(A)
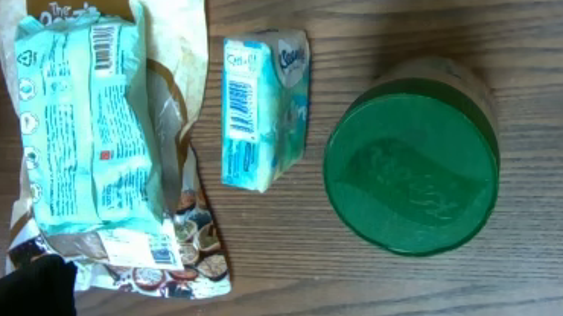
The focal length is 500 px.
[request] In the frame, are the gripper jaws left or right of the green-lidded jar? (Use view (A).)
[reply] left
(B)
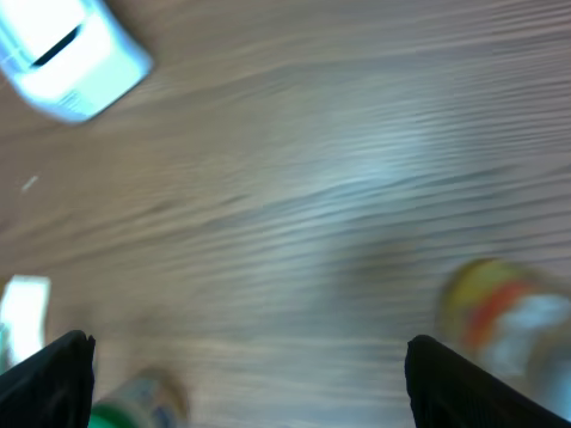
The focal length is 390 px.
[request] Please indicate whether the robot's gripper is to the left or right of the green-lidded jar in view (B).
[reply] right
